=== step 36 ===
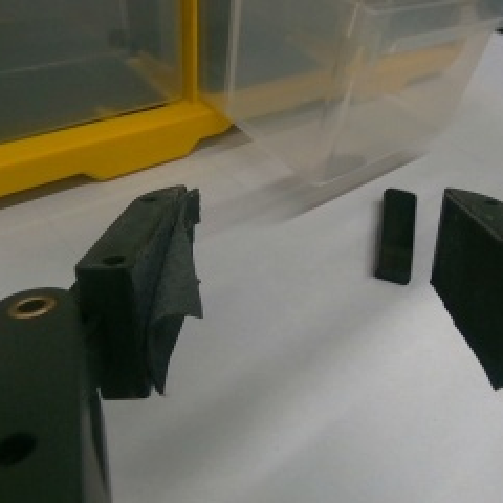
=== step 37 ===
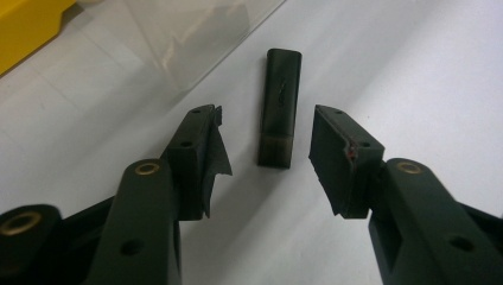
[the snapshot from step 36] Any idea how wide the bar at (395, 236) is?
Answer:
About 1.8cm, judging by the image.
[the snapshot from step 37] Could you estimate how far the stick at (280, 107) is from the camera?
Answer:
Estimated at 12.7cm.
